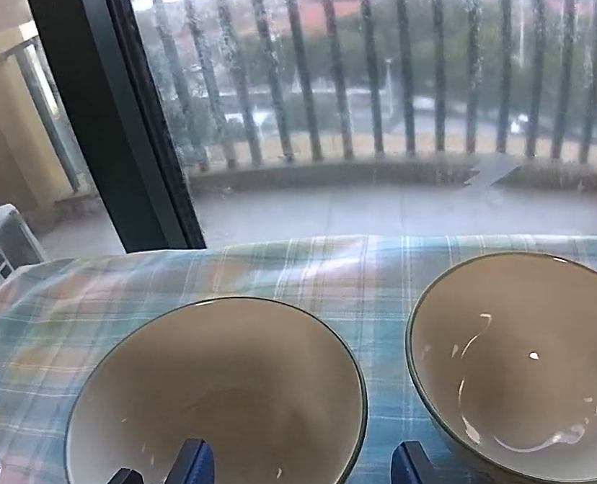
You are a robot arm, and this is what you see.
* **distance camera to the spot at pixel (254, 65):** 0.459 m
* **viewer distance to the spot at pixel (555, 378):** 0.186 m
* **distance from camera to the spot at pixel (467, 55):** 0.408 m
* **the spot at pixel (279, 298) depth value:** 0.301 m
